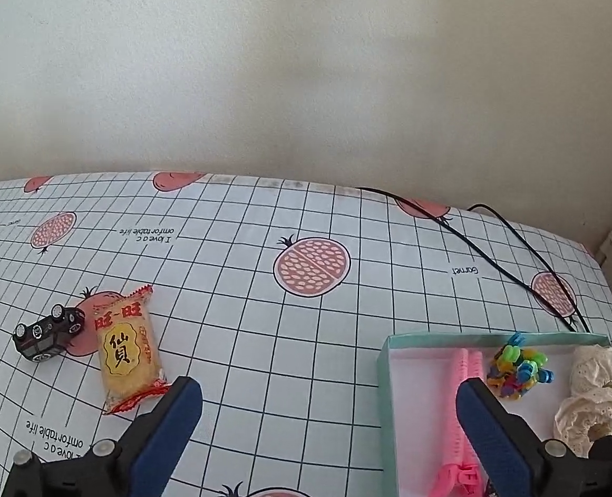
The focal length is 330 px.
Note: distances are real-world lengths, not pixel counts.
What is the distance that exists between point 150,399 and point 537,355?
0.280m

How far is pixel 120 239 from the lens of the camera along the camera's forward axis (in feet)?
0.989

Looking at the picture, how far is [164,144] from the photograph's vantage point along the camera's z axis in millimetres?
436

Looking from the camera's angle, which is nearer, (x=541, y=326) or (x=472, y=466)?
(x=472, y=466)

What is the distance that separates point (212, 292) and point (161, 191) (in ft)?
0.577

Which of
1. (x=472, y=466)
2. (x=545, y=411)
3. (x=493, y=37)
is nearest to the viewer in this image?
(x=472, y=466)

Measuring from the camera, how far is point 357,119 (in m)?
0.379

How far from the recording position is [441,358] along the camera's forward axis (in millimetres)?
207

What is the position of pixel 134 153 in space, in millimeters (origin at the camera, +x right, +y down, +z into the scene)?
(-272, -158, 448)

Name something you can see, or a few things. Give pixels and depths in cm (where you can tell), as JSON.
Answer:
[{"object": "toy car", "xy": [48, 332]}, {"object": "rice cracker packet", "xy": [129, 346], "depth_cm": 19.1}, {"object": "pomegranate-print tablecloth", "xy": [275, 349], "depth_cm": 22.5}]

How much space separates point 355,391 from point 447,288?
0.132m

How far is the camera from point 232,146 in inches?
16.94

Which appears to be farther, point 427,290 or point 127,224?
point 127,224

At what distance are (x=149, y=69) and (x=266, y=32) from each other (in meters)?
0.169

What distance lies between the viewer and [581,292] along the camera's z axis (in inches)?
10.73

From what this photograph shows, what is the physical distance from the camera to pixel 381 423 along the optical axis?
0.182 m

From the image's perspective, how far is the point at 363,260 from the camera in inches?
11.42

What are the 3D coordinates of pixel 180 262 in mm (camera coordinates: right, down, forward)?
(-115, 11, 281)
